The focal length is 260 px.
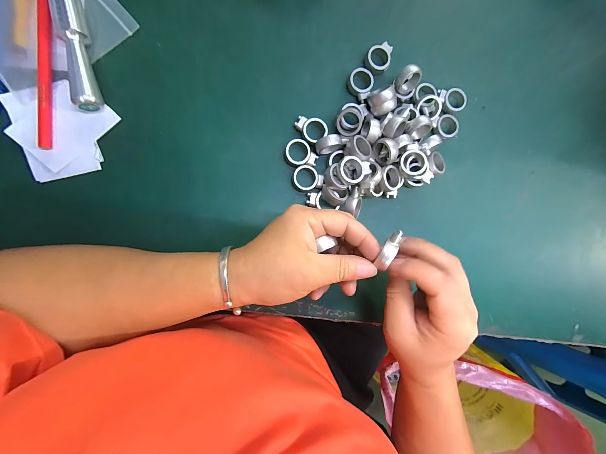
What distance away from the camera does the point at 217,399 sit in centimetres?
16.1

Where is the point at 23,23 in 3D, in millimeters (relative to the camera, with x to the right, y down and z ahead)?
(-239, -174, 218)

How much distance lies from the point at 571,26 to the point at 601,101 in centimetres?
10.2

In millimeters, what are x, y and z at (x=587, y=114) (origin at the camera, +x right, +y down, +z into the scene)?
(354, -141, 318)

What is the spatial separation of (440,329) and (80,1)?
0.406m

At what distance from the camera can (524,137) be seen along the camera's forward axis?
0.305 metres

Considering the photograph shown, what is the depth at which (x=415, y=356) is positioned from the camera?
0.205 m

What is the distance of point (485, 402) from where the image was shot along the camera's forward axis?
2.104ft

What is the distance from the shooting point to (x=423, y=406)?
227 millimetres

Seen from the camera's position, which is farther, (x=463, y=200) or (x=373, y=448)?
(x=463, y=200)

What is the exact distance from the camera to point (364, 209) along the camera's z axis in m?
0.275

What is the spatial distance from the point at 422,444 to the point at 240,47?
41.7 centimetres

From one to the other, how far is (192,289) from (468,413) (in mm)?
805

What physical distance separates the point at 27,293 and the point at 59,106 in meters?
0.166

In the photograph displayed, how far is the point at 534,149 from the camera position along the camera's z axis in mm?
306

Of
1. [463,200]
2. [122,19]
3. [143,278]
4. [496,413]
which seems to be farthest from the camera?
[496,413]

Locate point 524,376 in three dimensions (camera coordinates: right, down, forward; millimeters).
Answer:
(820, 555, 946)

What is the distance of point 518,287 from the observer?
1.017 feet

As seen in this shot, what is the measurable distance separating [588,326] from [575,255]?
9.0 centimetres

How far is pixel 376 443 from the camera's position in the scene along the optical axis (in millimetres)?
203

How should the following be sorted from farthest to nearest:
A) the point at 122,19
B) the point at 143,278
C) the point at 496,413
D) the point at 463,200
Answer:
the point at 496,413 > the point at 463,200 > the point at 122,19 > the point at 143,278

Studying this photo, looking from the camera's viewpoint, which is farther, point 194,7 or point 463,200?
point 463,200

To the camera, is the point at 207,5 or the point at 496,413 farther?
the point at 496,413
